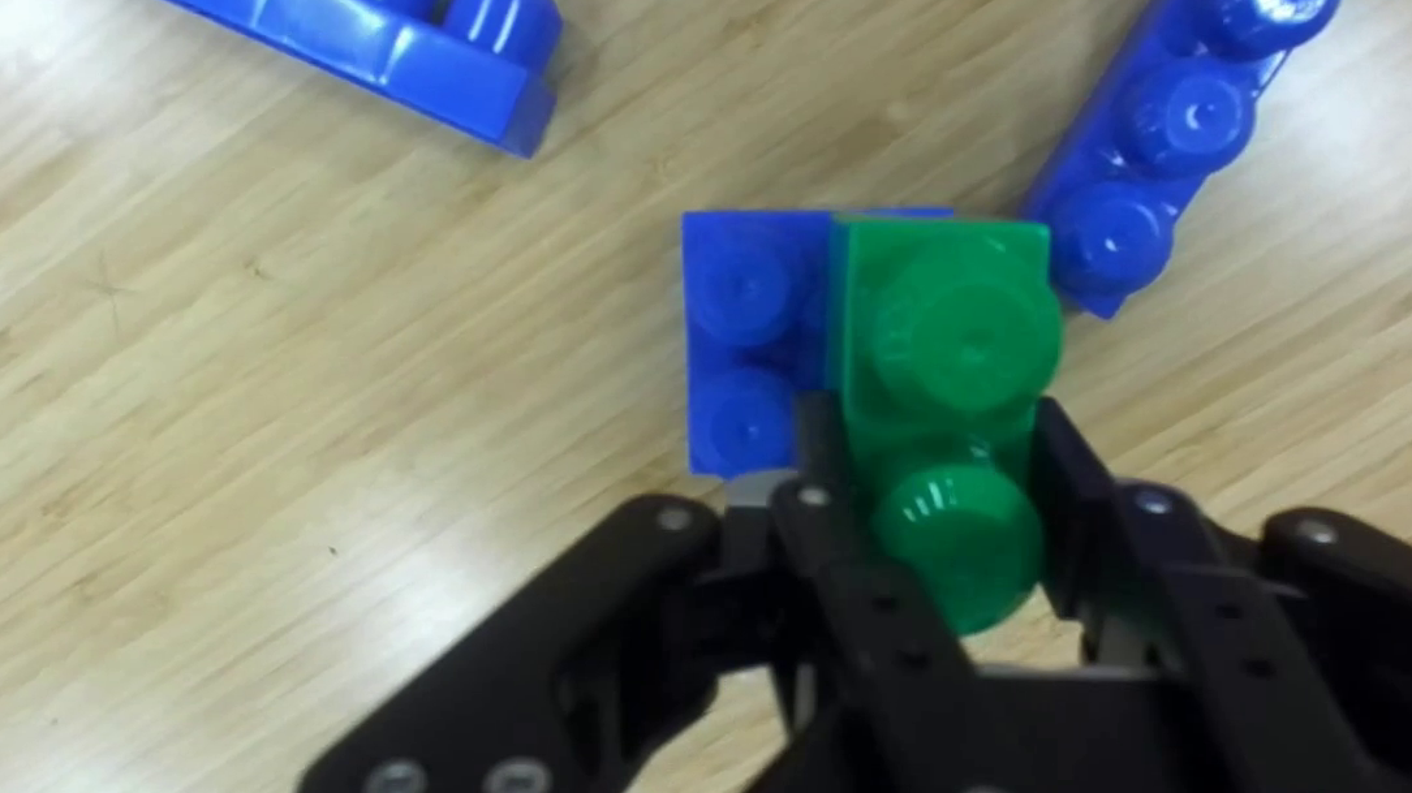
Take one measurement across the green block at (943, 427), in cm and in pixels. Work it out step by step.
Physical size: about 3.0 cm
Edges: (844, 425), (1032, 429)
Apparent size = sqrt((1032 - 844)^2 + (429 - 425)^2) = 188 px
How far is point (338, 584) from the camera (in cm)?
28.0
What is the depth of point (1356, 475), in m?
0.259
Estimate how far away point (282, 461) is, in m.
0.275
